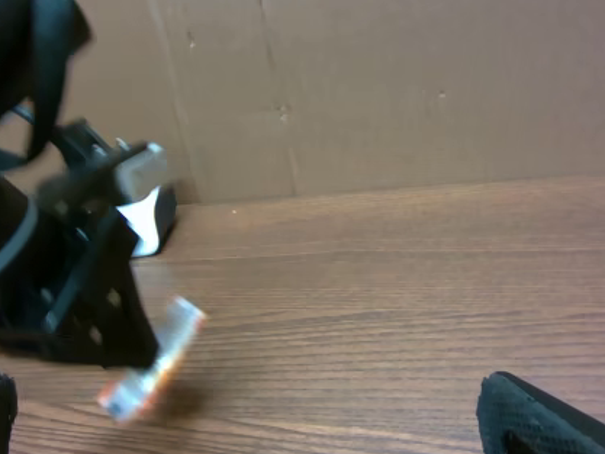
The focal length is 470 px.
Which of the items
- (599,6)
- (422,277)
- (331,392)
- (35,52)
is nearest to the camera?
(35,52)

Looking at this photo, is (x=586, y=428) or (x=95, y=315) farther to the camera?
(x=95, y=315)

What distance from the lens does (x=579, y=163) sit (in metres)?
0.568

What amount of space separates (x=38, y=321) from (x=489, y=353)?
296 mm

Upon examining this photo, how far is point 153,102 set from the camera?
634 millimetres

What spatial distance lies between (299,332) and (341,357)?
4.6 cm

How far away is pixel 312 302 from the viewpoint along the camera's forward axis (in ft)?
1.419

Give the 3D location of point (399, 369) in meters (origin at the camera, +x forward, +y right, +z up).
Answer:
(0.346, 0.069, -0.102)

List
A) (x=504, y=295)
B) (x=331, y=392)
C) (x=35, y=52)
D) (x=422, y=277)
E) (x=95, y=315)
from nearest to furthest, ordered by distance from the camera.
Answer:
1. (x=35, y=52)
2. (x=95, y=315)
3. (x=331, y=392)
4. (x=504, y=295)
5. (x=422, y=277)

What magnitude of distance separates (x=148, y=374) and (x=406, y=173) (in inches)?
17.27

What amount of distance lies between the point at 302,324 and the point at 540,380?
17.7 cm

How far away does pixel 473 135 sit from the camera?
57.6cm

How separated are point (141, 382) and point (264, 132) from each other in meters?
0.420

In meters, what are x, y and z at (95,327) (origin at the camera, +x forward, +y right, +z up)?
(0.223, -0.102, -0.049)

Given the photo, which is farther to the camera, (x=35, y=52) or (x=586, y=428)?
(x=35, y=52)

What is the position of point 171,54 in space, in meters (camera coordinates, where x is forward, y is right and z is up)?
(0.596, -0.171, 0.225)

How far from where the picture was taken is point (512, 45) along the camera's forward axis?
20.55 inches

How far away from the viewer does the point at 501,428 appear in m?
0.091

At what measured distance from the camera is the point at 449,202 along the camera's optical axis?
0.568m

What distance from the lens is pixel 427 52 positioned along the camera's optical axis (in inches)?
21.31

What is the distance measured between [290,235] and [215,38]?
0.264 metres

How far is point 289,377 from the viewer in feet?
1.155

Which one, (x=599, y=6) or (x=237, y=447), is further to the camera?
(x=599, y=6)
